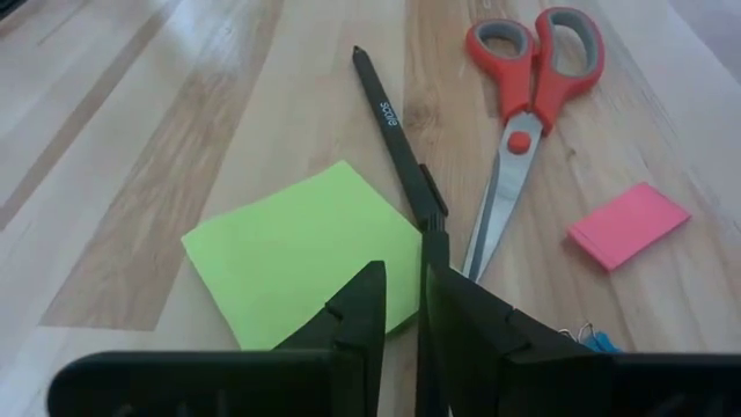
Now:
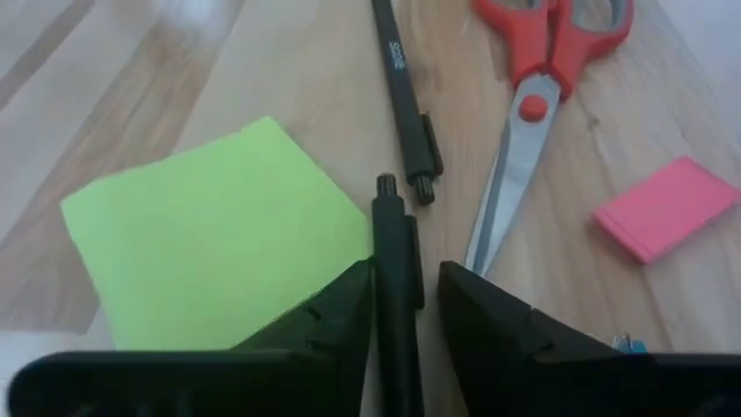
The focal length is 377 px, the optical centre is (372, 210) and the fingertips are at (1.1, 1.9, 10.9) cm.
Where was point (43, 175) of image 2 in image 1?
[108, 202]
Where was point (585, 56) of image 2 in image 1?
[563, 97]
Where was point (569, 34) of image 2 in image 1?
[549, 78]
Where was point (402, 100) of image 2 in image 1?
[399, 152]
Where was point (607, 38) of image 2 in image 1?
[582, 82]
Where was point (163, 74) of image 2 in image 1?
[203, 115]
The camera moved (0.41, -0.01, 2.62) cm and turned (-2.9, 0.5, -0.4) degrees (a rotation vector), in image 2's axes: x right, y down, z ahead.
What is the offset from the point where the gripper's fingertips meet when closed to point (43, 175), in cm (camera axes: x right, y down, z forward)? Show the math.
Match in image 1: (108, 202)
Lens distortion: small
With the camera's turn undone = (108, 202) rotated by (2.9, -0.5, 0.4) degrees = (103, 181)
Disparity in x = 103 - 43 = 60 px
Pixels from centre = 103 - 372 = -269 px
Depth = (focal length * move right - pixels from centre * move ahead) / disparity = (377 * 0.41 - (-269) * 2.62) / 60 = (154.57 - (-704.78)) / 60 = 859.35 / 60 = 14.3 cm
Right of the camera: about -12.7 cm
Down from the camera: about -1.4 cm
Offset = (right, down, depth) - fingertips = (-12.7, -1.4, 14.3) - (1.1, 1.9, 10.9) = (-13.8, -3.3, 3.4) cm
Is that point where the fingertips would close? no
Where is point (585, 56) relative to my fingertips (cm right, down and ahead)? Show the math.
Match in image 1: (563, 97)
Lens distortion: small
With the camera's turn undone = (563, 97) rotated by (2.9, -0.5, 0.4) degrees = (563, 78)
Disparity in x = 563 - 585 = -22 px
Pixels from centre = 563 - 372 = 191 px
Depth = (focal length * move right - pixels from centre * move ahead) / disparity = (377 * 0.41 - 191 * 2.62) / (-22) = (154.57 - 500.42) / (-22) = -345.85 / (-22) = 15.7 cm
Right of the camera: about 9.0 cm
Down from the camera: about -6.5 cm
Offset = (right, down, depth) - fingertips = (9.0, -6.5, 15.7) - (1.1, 1.9, 10.9) = (7.9, -8.4, 4.8) cm
Is that point where the fingertips would close? no
